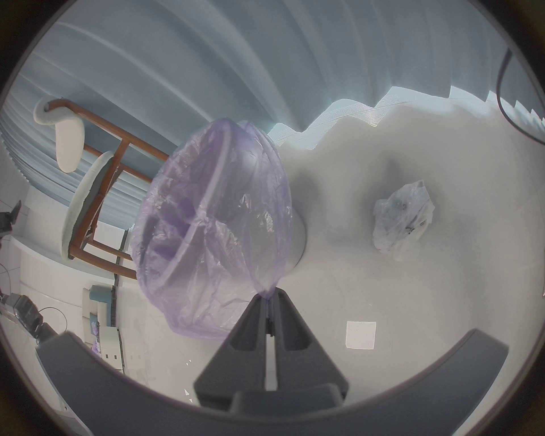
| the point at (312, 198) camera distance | 0.334 meters |
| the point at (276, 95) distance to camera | 0.290 meters |
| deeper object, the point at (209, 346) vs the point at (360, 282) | the point at (209, 346) |
